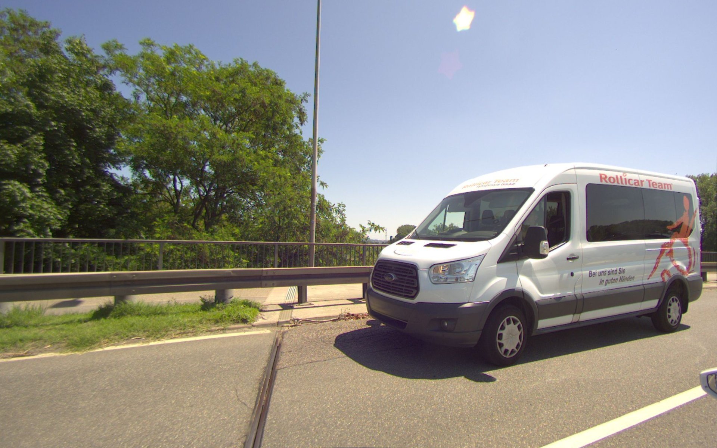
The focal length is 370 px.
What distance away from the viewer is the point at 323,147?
1507cm

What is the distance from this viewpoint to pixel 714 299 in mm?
8699

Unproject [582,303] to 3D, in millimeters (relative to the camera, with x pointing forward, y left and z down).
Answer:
(4742, -2857, 949)

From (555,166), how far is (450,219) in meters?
1.74

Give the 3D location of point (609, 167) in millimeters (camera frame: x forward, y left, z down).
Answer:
(5189, -3505, -809)

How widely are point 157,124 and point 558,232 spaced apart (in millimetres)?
9363

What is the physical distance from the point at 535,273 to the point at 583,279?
93 centimetres

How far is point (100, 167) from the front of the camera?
38.1 ft

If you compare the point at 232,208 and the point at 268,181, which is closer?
the point at 268,181

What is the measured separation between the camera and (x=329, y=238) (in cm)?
1161

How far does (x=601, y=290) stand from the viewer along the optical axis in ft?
16.1

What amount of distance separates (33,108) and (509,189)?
1195cm

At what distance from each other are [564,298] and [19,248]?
40.3ft

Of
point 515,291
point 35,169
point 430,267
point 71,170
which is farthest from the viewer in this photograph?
point 71,170

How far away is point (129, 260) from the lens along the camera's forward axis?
8068mm

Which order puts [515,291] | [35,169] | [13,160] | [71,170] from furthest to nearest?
[71,170] > [35,169] > [13,160] > [515,291]

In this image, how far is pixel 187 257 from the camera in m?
8.23

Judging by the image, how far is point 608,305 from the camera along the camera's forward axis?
505cm

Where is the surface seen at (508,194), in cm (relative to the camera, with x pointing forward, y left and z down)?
(533, -214, -45)

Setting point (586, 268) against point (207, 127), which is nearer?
point (586, 268)

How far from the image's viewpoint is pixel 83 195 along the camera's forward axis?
1256 centimetres

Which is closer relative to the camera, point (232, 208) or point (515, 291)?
point (515, 291)

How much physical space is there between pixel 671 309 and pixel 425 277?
14.6ft
